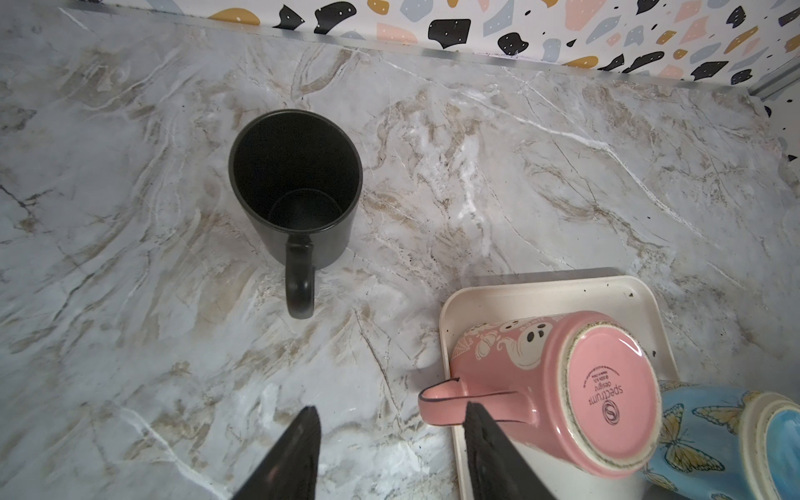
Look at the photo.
### Which way, right or left, would the black mug at (296, 174) travel in the picture if someone kicked it straight at the blue butterfly mug at (712, 421)?
A. left
B. right
B. right

### A robot reported the pink mug at (559, 376) as the more distant object compared with the blue butterfly mug at (712, 421). Was that report accurate?
A. no
B. yes
A. no

### Using screen coordinates where y increases downward, is the dy needed to move a cursor from the black mug at (296, 174) to the pink mug at (559, 376) positive or negative?
A. positive
B. negative
A. positive

### Adding atmospheric haze in post, where far objects fade toward gray, which of the pink mug at (559, 376) or the black mug at (296, 174) would keep more of its original color?
A. the pink mug
B. the black mug
A. the pink mug

### Should a gripper that must stay clear of the black mug at (296, 174) avoid moving left from the blue butterfly mug at (712, 421), as seen by the camera?
A. yes
B. no
A. yes

